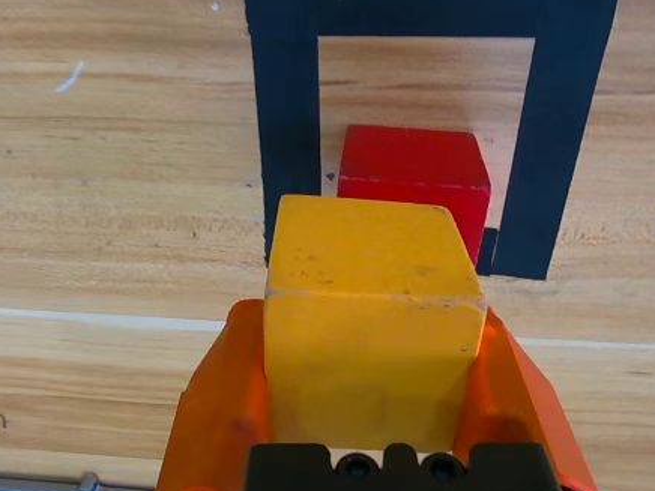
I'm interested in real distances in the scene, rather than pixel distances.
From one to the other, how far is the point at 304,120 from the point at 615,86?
0.093 m

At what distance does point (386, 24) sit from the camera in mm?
172

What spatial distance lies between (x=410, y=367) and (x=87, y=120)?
0.139 m

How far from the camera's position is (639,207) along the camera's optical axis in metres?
0.193

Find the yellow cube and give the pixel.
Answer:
(374, 322)

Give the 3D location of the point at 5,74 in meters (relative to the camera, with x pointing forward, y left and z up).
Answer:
(0.190, 0.103, 0.054)

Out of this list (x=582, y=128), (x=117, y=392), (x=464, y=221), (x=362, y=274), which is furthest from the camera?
(x=117, y=392)

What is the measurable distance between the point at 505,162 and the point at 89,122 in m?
0.136

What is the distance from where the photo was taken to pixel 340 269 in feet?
0.390

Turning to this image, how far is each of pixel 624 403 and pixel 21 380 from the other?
0.265 m

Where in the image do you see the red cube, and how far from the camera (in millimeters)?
(415, 177), 157 millimeters

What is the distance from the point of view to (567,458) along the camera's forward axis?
3.66 inches

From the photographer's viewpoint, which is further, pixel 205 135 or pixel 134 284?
pixel 134 284

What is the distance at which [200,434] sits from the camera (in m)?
0.099

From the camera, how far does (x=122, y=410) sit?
0.885 feet

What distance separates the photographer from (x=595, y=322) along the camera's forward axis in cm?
21.9

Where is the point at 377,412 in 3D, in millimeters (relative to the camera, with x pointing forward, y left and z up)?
(126, -11, -36)

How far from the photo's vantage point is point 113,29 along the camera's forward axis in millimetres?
180

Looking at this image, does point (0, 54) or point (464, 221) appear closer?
point (464, 221)
